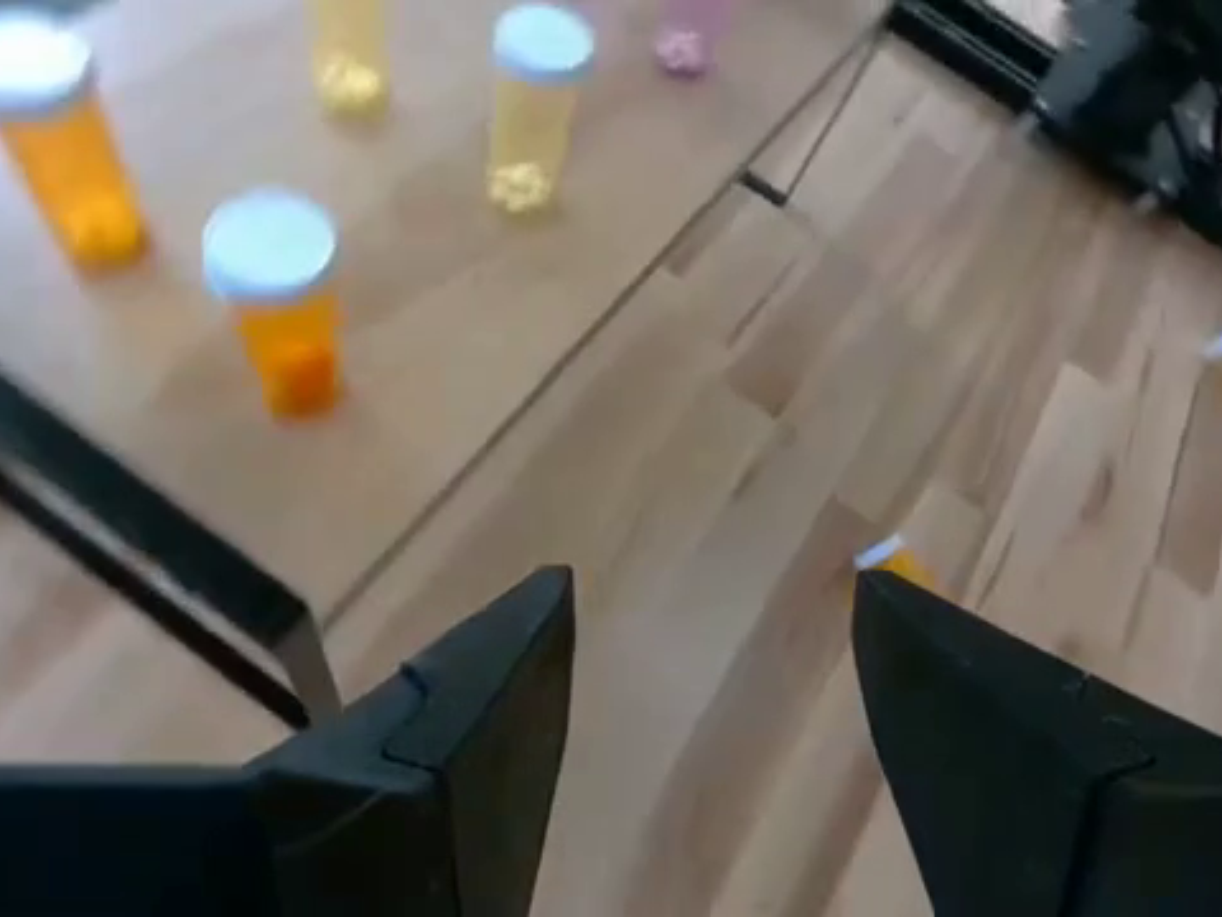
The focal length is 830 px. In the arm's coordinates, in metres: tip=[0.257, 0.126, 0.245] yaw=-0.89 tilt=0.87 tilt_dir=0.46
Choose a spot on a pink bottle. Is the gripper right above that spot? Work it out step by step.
Pink bottle: at (691, 62)
Spot straight below the gripper: (526, 813)
Offset right in the picture ≈ 0.030 m
Offset up in the picture ≈ 0.259 m
Picture right, in the arm's axes = (cos(yaw), sin(yaw)) = (cos(-0.89), sin(-0.89)) = (0.629, -0.777)
Picture up, in the arm's axes = (-sin(yaw), cos(yaw)) = (0.777, 0.629)
Move = offset right · picture right + offset up · picture up = 0.030 · (0.629, -0.777) + 0.259 · (0.777, 0.629) = (0.220, 0.140) m
New position = tip + move = (0.257, 0.126) + (0.220, 0.140) = (0.477, 0.266) m
Distance to move = √(0.220² + 0.140²) = 0.261 m
Lined up (within 0.02 m)? 0.261 ≥ 0.02, so no
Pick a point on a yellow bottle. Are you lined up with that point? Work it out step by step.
Yellow bottle: at (538, 98)
Spot straight below the gripper: (526, 813)
Offset right in the picture ≈ -0.030 m
Offset up in the picture ≈ 0.167 m
Picture right, in the arm's axes = (cos(yaw), sin(yaw)) = (cos(-0.89), sin(-0.89)) = (0.629, -0.777)
Picture up, in the arm's axes = (-sin(yaw), cos(yaw)) = (0.777, 0.629)
Move = offset right · picture right + offset up · picture up = -0.030 · (0.629, -0.777) + 0.167 · (0.777, 0.629) = (0.111, 0.128) m
New position = tip + move = (0.257, 0.126) + (0.111, 0.128) = (0.368, 0.254) m
Distance to move = √(0.111² + 0.128²) = 0.169 m
Lined up (within 0.02 m)? 0.169 ≥ 0.02, so no
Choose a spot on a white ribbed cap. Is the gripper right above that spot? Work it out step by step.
White ribbed cap: at (19, 59)
Spot straight below the gripper: (526, 813)
Offset right in the picture ≈ -0.141 m
Offset up in the picture ≈ 0.127 m
Picture right, in the arm's axes = (cos(yaw), sin(yaw)) = (cos(-0.89), sin(-0.89)) = (0.629, -0.777)
Picture up, in the arm's axes = (-sin(yaw), cos(yaw)) = (0.777, 0.629)
Move = offset right · picture right + offset up · picture up = -0.141 · (0.629, -0.777) + 0.127 · (0.777, 0.629) = (0.010, 0.189) m
New position = tip + move = (0.257, 0.126) + (0.010, 0.189) = (0.267, 0.315) m
Distance to move = √(0.010² + 0.189²) = 0.189 m
Lined up (within 0.02 m)? 0.189 ≥ 0.02, so no
